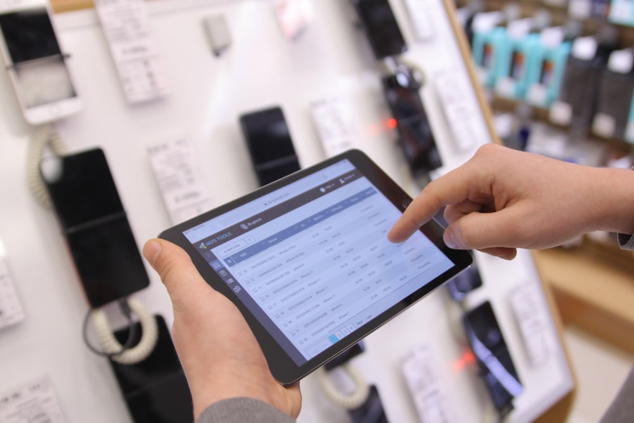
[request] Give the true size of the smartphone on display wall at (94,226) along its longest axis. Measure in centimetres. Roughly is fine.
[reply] Roughly 14 centimetres.
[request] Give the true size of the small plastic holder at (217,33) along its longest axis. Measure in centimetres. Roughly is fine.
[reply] Roughly 4 centimetres.
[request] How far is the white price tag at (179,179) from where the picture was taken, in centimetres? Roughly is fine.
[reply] Roughly 74 centimetres.
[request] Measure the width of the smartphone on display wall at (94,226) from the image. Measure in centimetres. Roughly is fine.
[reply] Roughly 6 centimetres.
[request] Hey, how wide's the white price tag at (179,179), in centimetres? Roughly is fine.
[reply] Roughly 5 centimetres.
